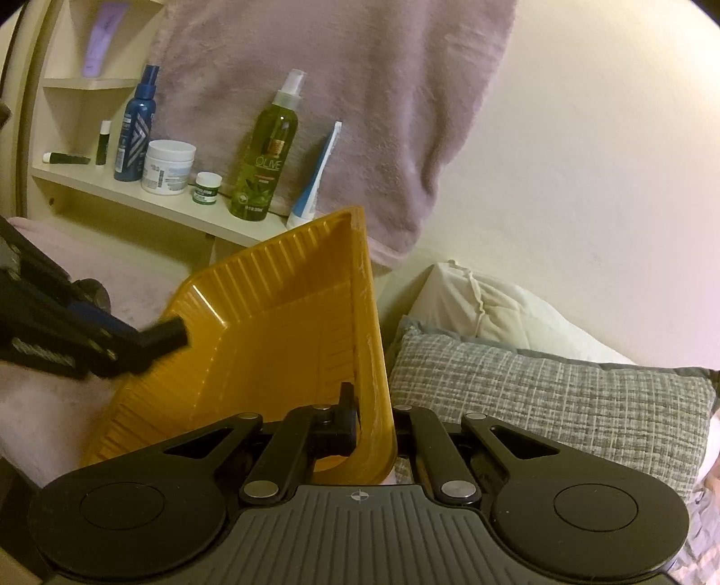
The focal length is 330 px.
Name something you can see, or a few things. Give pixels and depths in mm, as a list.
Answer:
- green olive spray bottle [266, 166]: 331 mm
- blue-white tube [315, 180]: 344 mm
- pink towel [360, 112]: 334 mm
- blue bottle [135, 130]: 292 mm
- grey woven pillow [540, 405]: 269 mm
- curved white shelf [135, 198]: 308 mm

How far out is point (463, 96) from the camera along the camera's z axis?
310mm

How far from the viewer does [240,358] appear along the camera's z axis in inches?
10.35

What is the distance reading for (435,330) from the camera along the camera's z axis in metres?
0.417

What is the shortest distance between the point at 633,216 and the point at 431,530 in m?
0.631

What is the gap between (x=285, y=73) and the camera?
1.003ft

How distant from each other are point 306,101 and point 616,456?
18.75 inches

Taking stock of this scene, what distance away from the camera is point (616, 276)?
488 millimetres

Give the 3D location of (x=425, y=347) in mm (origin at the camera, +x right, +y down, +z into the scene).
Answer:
(75, 41, 379)

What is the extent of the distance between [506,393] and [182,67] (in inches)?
20.57

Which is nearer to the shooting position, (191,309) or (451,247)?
(191,309)

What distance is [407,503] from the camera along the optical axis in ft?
0.172

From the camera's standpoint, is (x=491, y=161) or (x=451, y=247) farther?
(x=451, y=247)

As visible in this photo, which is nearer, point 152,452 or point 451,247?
point 152,452

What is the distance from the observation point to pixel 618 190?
1.316 feet

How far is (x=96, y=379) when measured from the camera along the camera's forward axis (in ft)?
0.736

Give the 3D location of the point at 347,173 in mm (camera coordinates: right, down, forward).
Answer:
(-15, -164, 377)

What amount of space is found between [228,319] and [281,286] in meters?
0.068
